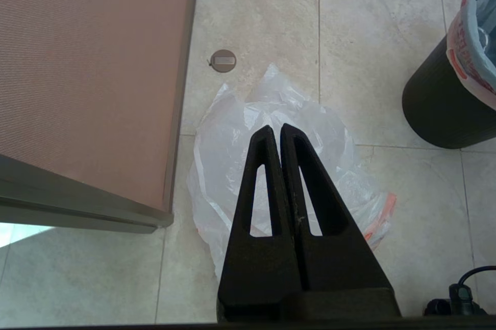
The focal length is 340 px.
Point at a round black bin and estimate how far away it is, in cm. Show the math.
Position in the image: (438, 111)
Edges: (416, 70), (486, 140)
Size in pixels = sqrt((486 - 416)^2 + (140 - 70)^2) = 99 px
Real size ≈ 19.2 cm
Distance from the camera = focal length * real size / size in pixels = 340 * 19.2 / 99 = 65.9 cm
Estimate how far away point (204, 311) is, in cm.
61.9
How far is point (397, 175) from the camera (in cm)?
71.7
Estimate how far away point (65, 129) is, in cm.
27.3
